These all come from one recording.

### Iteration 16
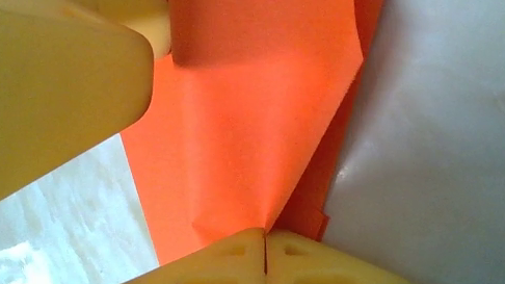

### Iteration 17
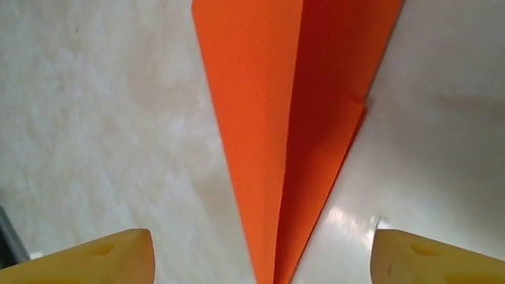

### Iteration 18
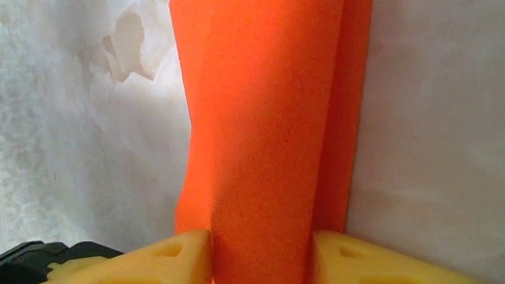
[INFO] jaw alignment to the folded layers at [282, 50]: Right: 0.4 centimeters / up: 4.5 centimeters
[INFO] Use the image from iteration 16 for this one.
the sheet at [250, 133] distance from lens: 9.1 centimeters
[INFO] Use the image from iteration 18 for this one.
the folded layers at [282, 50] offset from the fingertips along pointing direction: 0.8 centimeters
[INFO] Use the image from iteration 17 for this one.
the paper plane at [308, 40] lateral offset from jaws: Right: 1.6 centimeters
